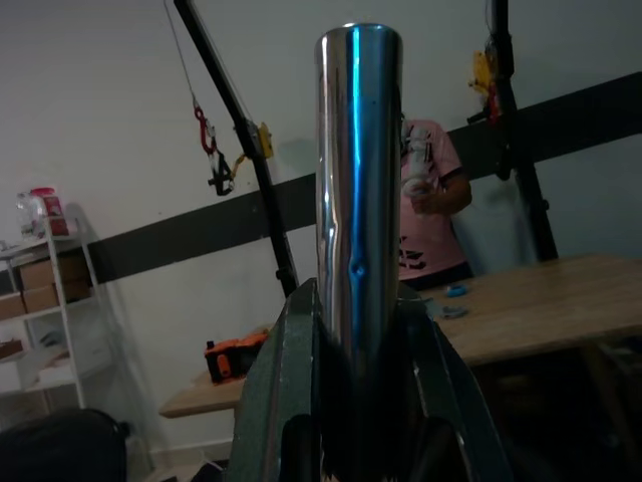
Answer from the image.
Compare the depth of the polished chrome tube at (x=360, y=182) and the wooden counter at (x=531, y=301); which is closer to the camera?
The polished chrome tube.
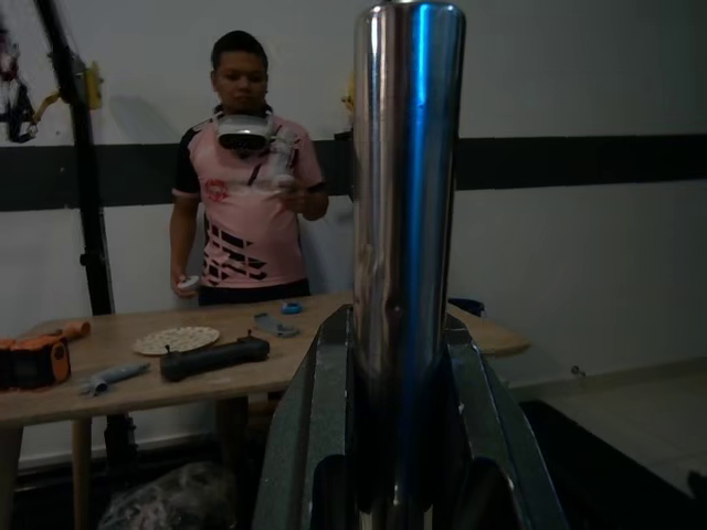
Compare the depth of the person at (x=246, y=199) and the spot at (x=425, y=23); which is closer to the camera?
The spot at (x=425, y=23).
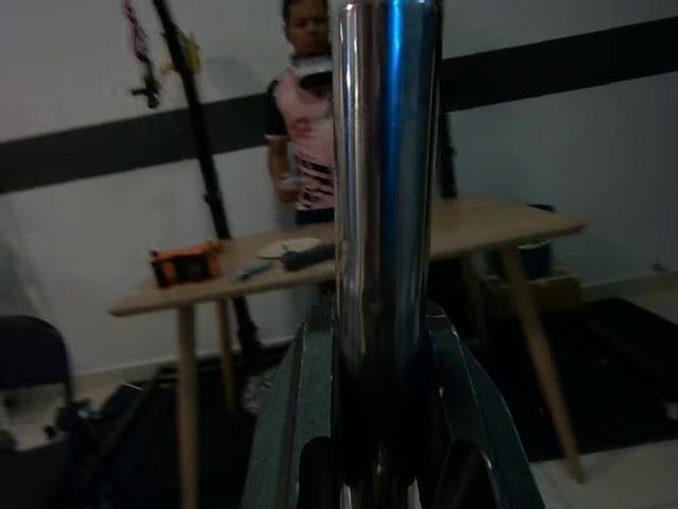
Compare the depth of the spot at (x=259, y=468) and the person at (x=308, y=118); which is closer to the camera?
The spot at (x=259, y=468).
